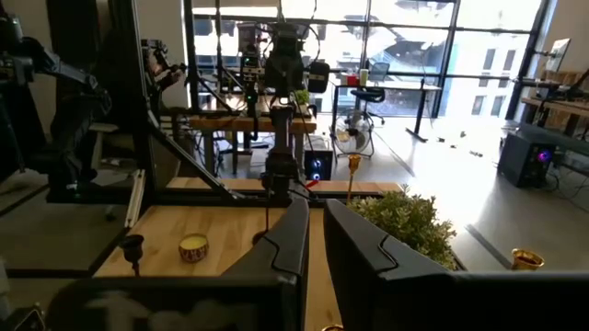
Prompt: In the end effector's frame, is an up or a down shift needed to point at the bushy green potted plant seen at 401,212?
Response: down

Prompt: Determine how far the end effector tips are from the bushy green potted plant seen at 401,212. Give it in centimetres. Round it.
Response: 37

